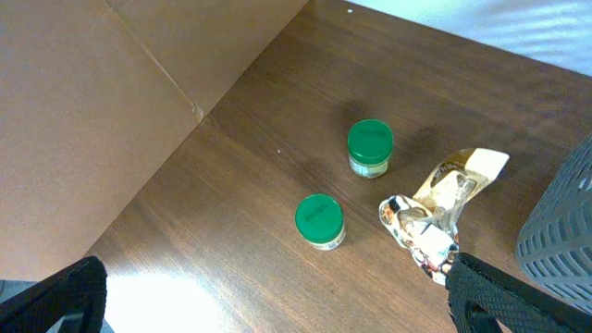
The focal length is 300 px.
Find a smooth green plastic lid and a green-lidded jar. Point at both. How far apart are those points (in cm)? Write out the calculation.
Smooth green plastic lid: pixel (371, 134), depth ≈ 44.7 cm
Green-lidded jar: pixel (319, 215), depth ≈ 41.3 cm
Gap in the image plane ≈ 14.0 cm
Depth gap = 44.7 − 41.3 = 3.4 cm
Straight-line distance = √(gap in the image plane² + depth gap²) = √(14.0² + 3.4²) = 14.4 cm
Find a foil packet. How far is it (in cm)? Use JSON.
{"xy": [418, 217], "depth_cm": 40.6}
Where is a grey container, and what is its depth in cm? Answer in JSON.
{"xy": [553, 246], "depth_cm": 29.7}
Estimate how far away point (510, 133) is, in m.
0.488
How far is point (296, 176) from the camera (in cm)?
53.8
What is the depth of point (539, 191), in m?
0.442
